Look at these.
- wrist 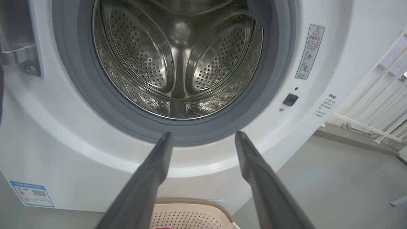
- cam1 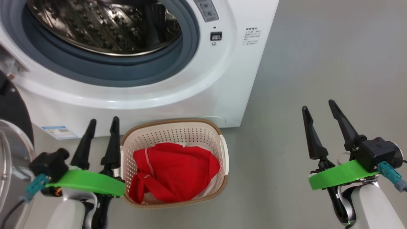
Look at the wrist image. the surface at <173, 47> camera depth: 54 cm.
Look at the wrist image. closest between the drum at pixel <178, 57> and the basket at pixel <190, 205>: The basket.
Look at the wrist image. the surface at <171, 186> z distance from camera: 38 cm.
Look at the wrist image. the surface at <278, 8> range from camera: 20 cm.
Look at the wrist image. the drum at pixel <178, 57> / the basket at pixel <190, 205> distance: 49 cm.
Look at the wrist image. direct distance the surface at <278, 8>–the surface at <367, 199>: 143 cm.
